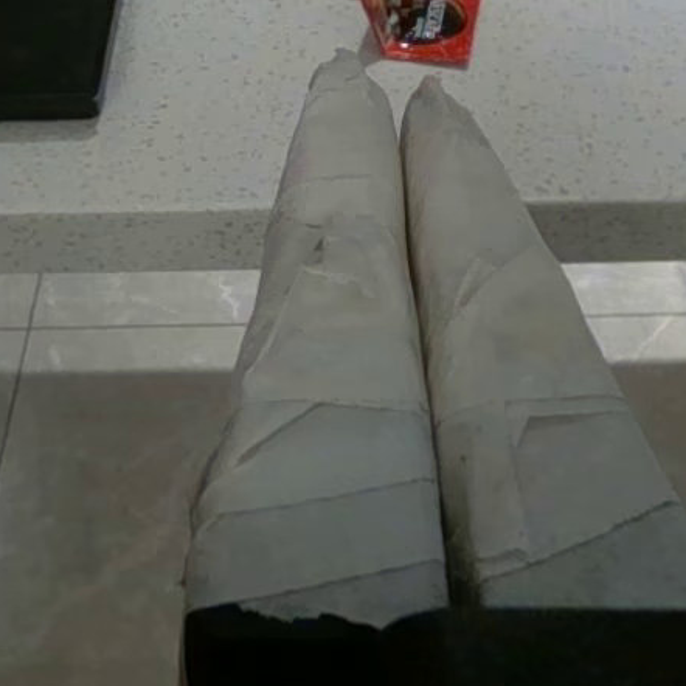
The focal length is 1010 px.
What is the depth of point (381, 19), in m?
0.49
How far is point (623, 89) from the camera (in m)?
0.45
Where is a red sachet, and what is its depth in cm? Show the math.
Pixel: (419, 13)
Opposite edges: (361, 4), (475, 23)
Span in pixels = √((475 - 361)² + (23 - 4)²) = 116 px
Actual span ≈ 5.6 cm
Depth = focal length · actual span / span in pixels = 1010 · 5.6 / 116 = 48.8 cm
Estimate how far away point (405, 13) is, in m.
0.49
